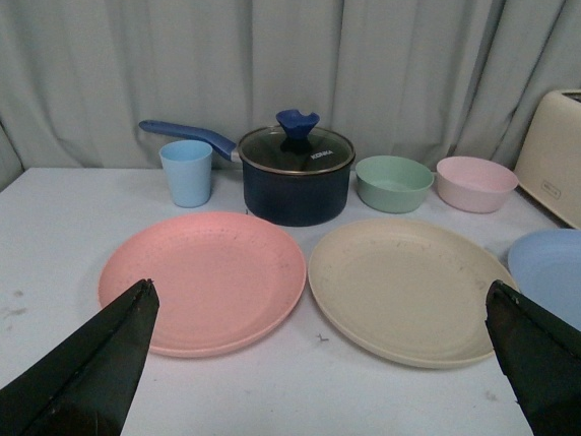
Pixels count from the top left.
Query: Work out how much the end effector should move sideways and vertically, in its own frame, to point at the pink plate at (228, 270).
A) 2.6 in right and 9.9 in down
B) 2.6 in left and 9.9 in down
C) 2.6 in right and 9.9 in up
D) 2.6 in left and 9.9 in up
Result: B) 2.6 in left and 9.9 in down
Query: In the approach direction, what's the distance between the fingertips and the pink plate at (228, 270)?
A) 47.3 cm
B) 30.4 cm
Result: B) 30.4 cm
